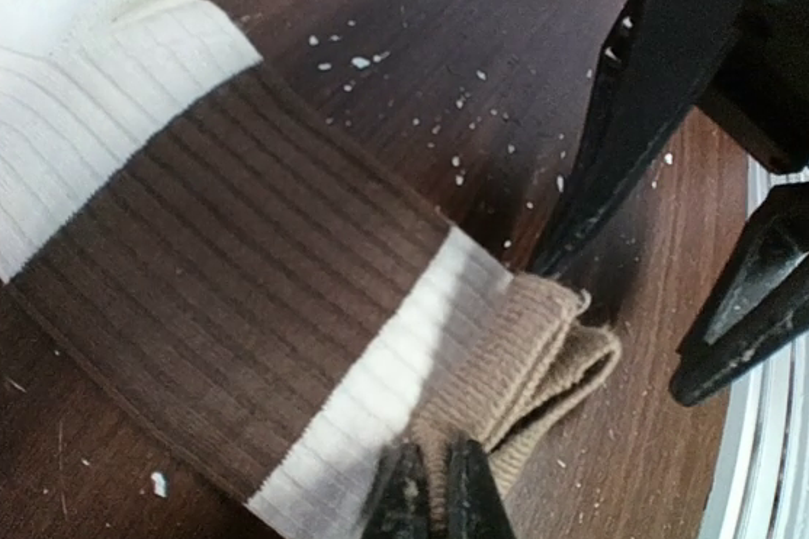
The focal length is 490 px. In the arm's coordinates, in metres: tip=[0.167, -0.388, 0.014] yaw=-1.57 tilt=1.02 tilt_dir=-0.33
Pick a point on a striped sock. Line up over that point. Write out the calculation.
Striped sock: at (233, 330)
Spot straight below the gripper: (437, 460)
Gap right in the image ≈ -0.044 m
Gap up in the image ≈ 0.024 m
Image right, in the arm's axes = (cos(yaw), sin(yaw)) = (cos(-1.57), sin(-1.57)) = (0.001, -1.000)
Image up, in the arm's axes = (-sin(yaw), cos(yaw)) = (1.000, 0.001)
Move = gap right · image right + gap up · image up = -0.044 · (0.001, -1.000) + 0.024 · (1.000, 0.001) = (0.024, 0.044) m
Target = tip + move = (0.167, -0.388) + (0.024, 0.044) = (0.191, -0.344) m
Distance to move = √(0.024² + 0.044²) = 0.050 m
Lined up already (within 0.02 m)? 0.050 ≥ 0.02, so no
